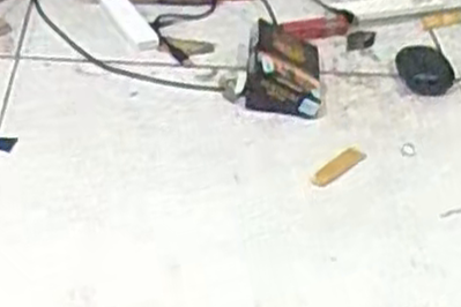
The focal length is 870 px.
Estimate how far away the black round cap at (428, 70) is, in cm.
77.5
